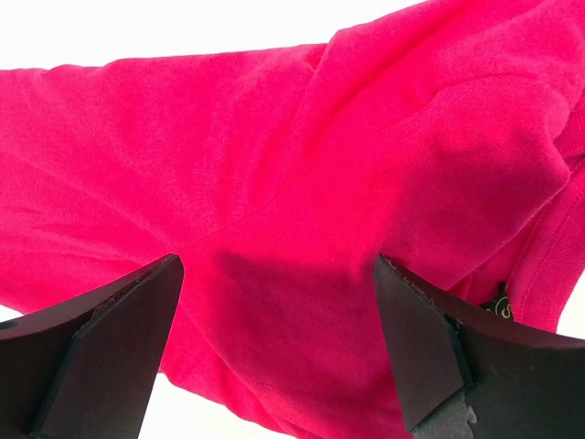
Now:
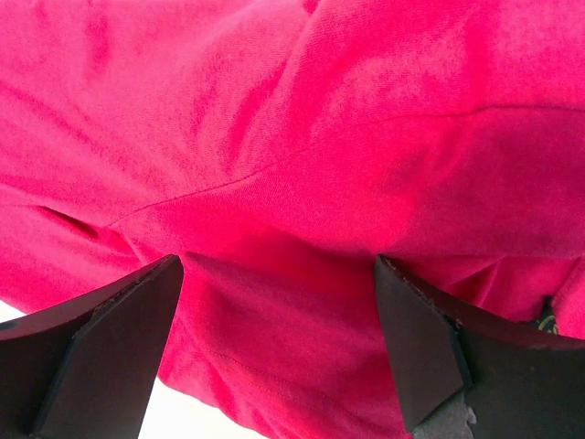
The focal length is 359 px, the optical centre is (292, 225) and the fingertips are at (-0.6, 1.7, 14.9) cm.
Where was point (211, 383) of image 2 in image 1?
[217, 381]
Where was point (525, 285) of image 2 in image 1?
[484, 274]
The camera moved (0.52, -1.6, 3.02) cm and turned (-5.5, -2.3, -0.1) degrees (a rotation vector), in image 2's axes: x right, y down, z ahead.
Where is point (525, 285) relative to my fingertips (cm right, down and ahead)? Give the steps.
Same point in image 1: (484, 274)
Lens distortion: small
Corrected for the turn = (484, 274) rotated by (5.5, 2.3, 0.1) degrees = (501, 240)
Parallax in y = 240 - 285 = -45 px
Pixels from centre = 240 - 225 = 15 px
Depth = (focal length · move down - pixels from centre · move ahead) / parallax = (359 · (-1.6) - 15 · 3.02) / (-45) = (-574.4 - 45.3) / (-45) = -619.7 / (-45) = 13.8 cm
Right of the camera = (x - centre x) · depth / focal length = (525 - 292) · 13.8 / 359 = 9.0 cm
Down from the camera = (y - centre y) · depth / focal length = (285 - 225) · 13.8 / 359 = 2.3 cm
Offset = (right, down, depth) - fingertips = (9.0, 2.3, 13.8) - (-0.6, 1.7, 14.9) = (9.6, 0.6, -1.1) cm
Between the fingers? no
